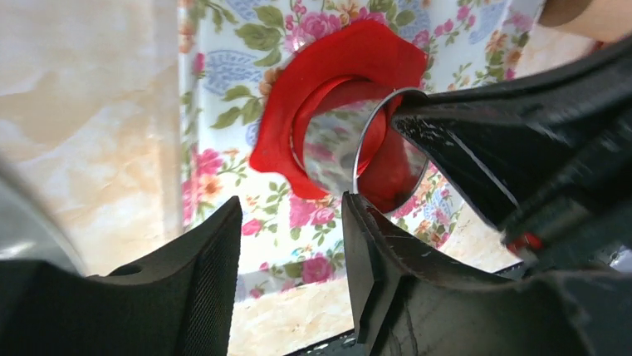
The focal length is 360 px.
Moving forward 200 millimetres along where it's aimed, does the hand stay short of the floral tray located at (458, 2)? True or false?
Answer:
False.
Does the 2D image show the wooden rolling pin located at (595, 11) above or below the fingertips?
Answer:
Above.
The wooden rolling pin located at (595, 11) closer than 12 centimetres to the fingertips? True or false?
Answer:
False.
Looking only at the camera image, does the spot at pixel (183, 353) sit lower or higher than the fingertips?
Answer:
Lower.
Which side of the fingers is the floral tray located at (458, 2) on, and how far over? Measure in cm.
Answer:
right by 9.4
